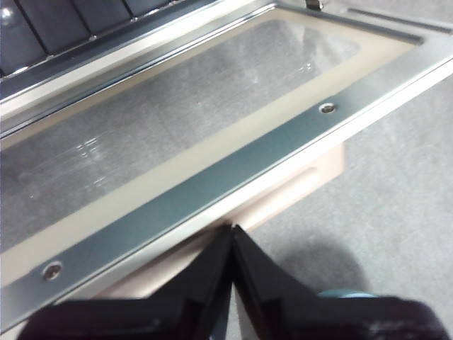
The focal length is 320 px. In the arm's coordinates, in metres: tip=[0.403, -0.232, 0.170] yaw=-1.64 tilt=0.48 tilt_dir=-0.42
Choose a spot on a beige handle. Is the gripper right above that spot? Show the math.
Beige handle: pixel (297, 188)
Where the gripper would land: (201, 221)
Gap right in the image ≈ 0.031 m
Gap up in the image ≈ 0.023 m
Image right, in the arm's axes = (cos(yaw), sin(yaw)) = (cos(-1.64), sin(-1.64)) = (-0.069, -0.998)
Image up, in the arm's axes = (-sin(yaw), cos(yaw)) = (0.998, -0.069)
Move = gap right × image right + gap up × image up = 0.031 × (-0.069, -0.998) + 0.023 × (0.998, -0.069) = (0.021, -0.033) m
Target = tip + move = (0.403, -0.232) + (0.021, -0.033) = (0.424, -0.265) m
Length of the move = √(0.021² + (-0.033)²) = 0.039 m
Lined up (within 0.02 m)? 0.039 ≥ 0.02, so no
